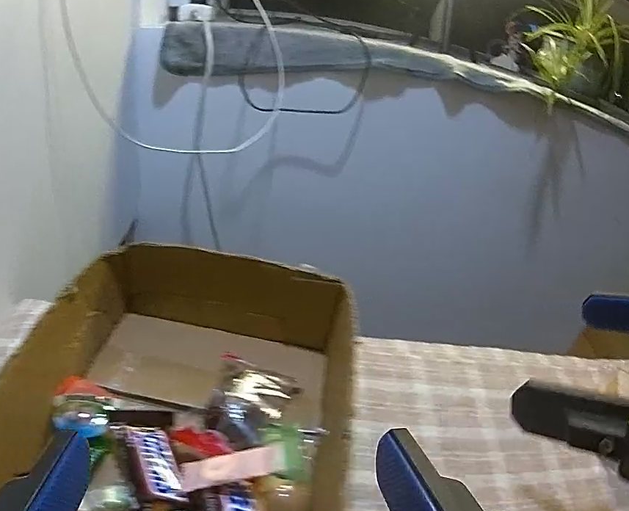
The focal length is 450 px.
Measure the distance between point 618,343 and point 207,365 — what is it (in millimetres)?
991

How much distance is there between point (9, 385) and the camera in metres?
0.183

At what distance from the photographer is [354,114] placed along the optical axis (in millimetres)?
668

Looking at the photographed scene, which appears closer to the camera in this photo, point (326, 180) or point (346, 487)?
point (346, 487)

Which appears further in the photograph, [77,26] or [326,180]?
[326,180]

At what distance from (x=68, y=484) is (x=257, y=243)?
68.9 centimetres

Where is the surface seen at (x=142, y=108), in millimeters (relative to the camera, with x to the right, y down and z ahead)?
(-253, -232, 631)

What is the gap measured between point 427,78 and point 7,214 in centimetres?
58.8

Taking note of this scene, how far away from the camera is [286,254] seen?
78.1 cm

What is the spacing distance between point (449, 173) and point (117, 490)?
67.5 cm

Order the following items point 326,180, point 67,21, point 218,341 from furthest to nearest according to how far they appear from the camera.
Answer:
point 326,180
point 67,21
point 218,341

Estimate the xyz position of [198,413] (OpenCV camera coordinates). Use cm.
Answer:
(-6.8, 9.5, 25.3)

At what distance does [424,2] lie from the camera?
125.0cm

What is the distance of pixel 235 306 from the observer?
1.035 ft

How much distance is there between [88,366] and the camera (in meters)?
0.259

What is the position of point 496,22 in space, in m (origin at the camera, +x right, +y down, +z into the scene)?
(0.617, -0.763, 1.250)

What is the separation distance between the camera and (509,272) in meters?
0.823

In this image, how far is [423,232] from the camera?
77.4 cm

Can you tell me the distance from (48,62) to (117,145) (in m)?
0.241

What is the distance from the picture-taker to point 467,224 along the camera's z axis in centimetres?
76.9

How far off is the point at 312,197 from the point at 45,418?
575mm

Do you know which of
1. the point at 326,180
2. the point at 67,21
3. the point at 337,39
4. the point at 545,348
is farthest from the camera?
the point at 545,348

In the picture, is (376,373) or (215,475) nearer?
(215,475)
